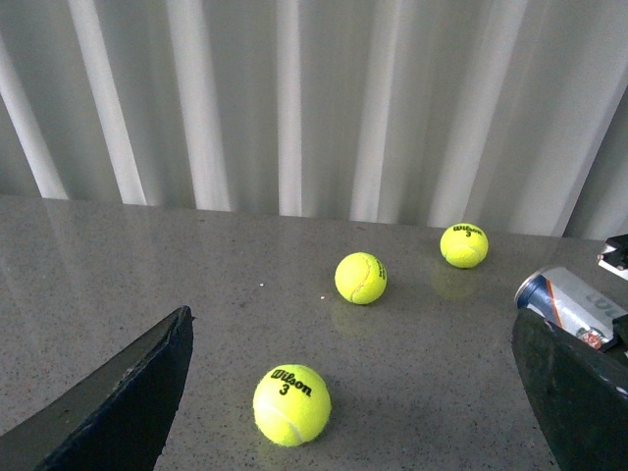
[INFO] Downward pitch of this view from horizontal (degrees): 30 degrees
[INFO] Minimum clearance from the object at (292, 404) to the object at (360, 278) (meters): 0.153m
